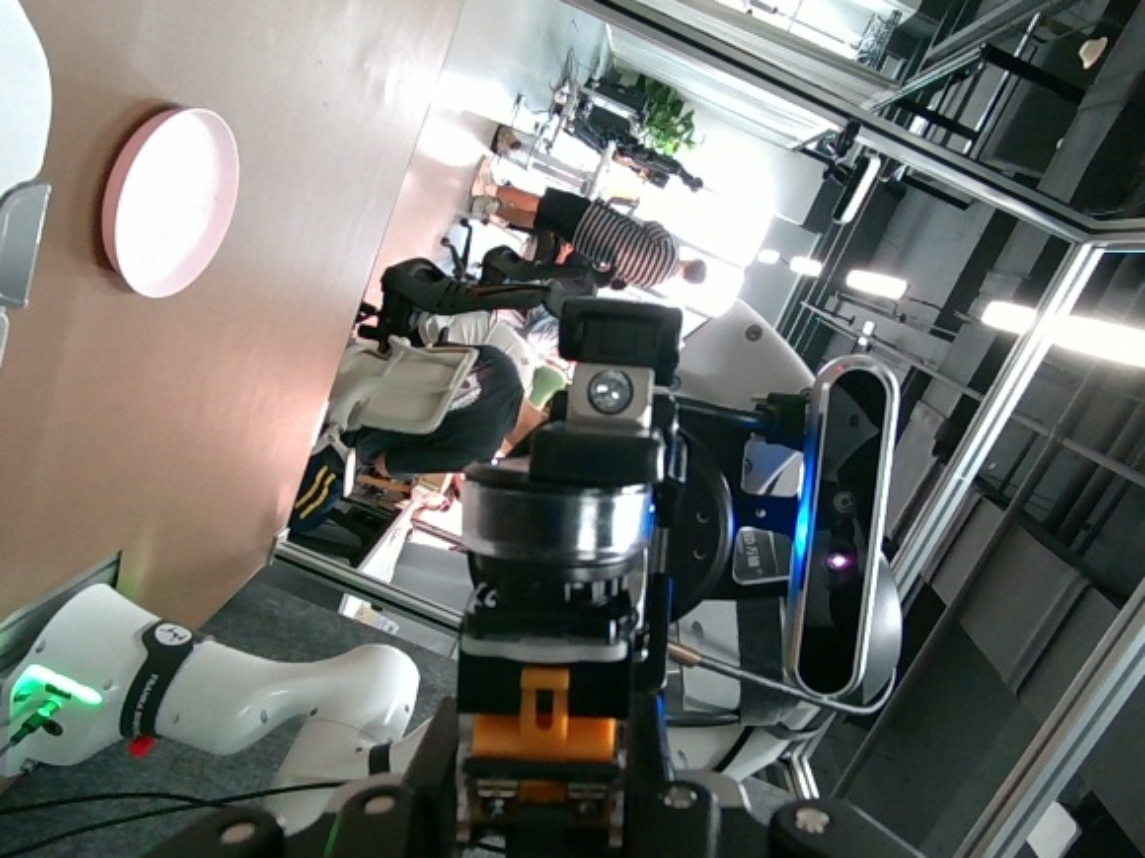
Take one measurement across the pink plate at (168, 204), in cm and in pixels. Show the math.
Actual span ~ 18.4 cm
Edge pixels: (138, 293), (199, 110)
Apparent span = sqrt((199 - 138)**2 + (293 - 110)**2) = 193 px
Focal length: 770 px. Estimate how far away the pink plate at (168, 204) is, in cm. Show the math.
Distance from the camera = focal length * actual span / apparent span = 770 * 18.4 / 193 = 73.4 cm
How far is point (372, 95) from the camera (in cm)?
112.0
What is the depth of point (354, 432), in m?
2.398
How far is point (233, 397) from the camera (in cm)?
107.9
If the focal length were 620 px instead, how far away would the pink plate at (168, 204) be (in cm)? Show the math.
Distance from the camera = focal length * actual span / apparent span = 620 * 18.4 / 193 = 59.1 cm
